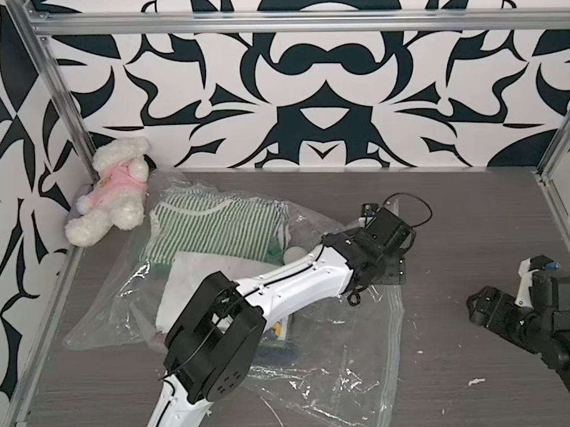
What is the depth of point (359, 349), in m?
0.903
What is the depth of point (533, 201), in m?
1.203
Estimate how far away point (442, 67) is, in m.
1.051
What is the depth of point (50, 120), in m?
1.065
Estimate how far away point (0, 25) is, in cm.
88.2
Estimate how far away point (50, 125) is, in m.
1.067
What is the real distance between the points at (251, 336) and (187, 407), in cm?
13.3
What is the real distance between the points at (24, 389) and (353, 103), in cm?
91.8
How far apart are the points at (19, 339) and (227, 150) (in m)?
0.622
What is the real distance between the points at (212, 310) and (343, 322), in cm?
46.1
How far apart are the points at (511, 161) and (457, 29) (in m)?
0.420
